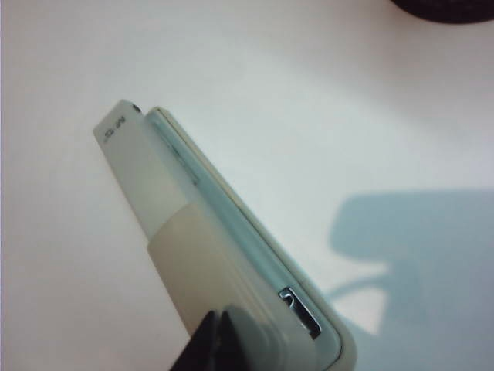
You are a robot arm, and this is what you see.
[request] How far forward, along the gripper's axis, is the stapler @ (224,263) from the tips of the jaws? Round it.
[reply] 0.02m
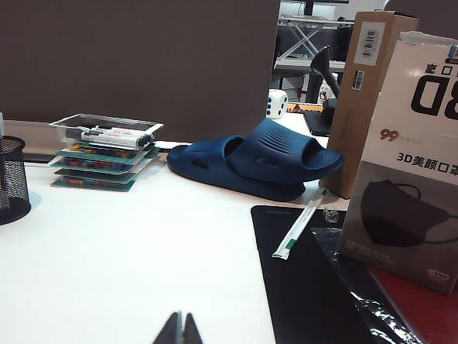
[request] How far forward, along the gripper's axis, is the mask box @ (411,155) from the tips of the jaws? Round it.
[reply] 0.26m
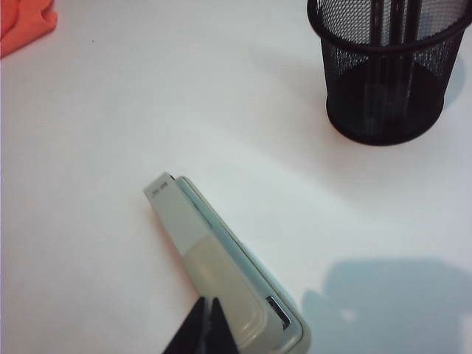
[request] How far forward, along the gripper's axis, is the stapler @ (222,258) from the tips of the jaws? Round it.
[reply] 0.08m
